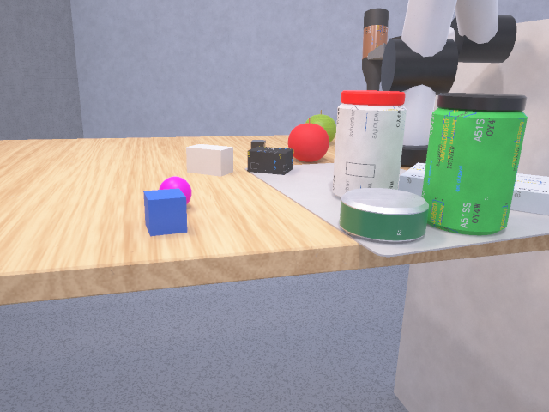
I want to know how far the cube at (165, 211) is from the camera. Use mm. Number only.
414
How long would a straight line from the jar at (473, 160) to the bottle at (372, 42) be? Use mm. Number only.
753
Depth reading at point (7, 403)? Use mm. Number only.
1451
